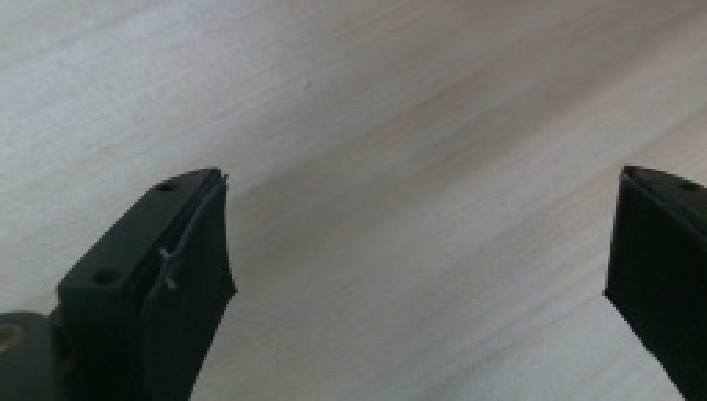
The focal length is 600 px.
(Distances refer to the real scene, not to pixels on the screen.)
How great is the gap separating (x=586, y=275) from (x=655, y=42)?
0.216 ft

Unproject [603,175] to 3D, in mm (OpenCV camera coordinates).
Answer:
(66, -7, 156)

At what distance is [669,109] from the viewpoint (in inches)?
6.34

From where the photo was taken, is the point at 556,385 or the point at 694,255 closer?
the point at 694,255

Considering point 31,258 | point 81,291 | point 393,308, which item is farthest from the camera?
point 393,308

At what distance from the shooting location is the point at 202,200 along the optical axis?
9.1 cm

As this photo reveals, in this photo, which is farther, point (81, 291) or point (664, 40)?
point (664, 40)

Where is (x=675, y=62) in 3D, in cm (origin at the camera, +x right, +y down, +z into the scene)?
(8.8, -3.8, 16.1)

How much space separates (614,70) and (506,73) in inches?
1.26

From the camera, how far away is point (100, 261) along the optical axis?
7.2 centimetres

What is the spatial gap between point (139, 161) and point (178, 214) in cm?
4.9

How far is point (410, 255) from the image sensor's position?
0.470 ft

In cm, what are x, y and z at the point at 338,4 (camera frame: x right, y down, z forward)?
(-0.4, -4.5, 13.6)

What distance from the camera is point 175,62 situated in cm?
12.7

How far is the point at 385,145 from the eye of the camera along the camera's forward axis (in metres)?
0.140

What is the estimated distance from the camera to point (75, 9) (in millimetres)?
122

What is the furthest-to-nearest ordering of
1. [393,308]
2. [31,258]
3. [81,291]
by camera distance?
[393,308]
[31,258]
[81,291]

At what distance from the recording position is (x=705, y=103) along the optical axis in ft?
0.539

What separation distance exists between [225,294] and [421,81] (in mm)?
71

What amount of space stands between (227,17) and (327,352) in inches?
3.08

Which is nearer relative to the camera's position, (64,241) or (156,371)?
(156,371)

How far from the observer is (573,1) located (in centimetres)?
15.2

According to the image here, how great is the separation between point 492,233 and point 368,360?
4.3cm
